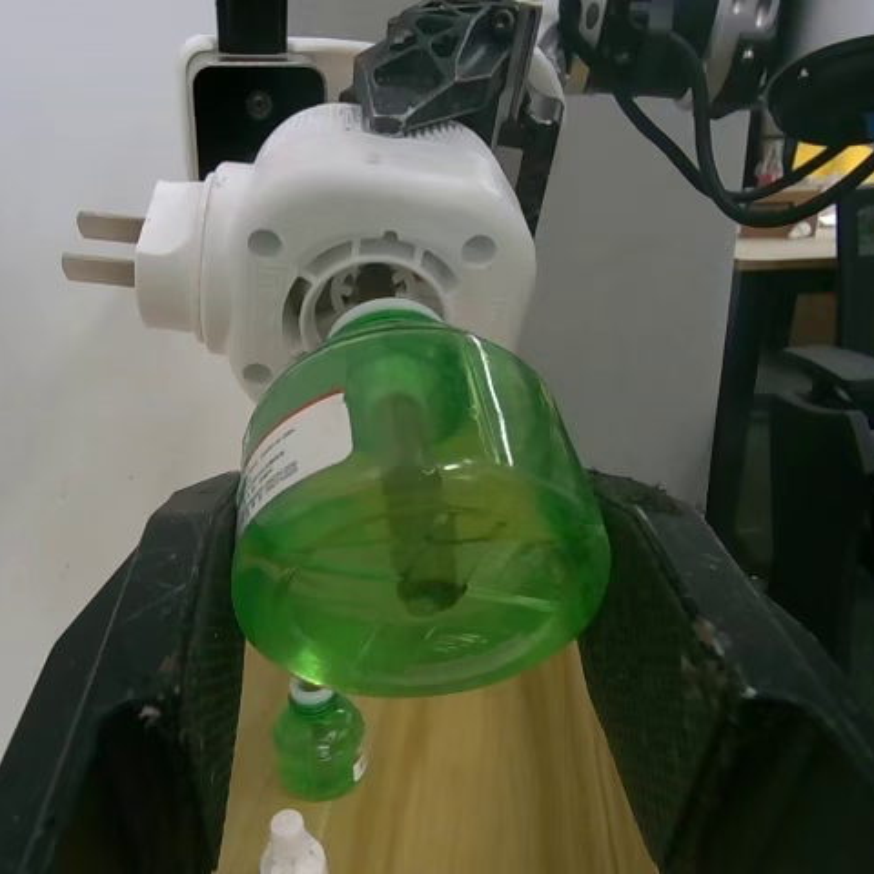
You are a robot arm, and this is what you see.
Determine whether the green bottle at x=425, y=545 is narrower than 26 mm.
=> Nope
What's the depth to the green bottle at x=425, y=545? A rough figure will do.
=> Approx. 7 cm
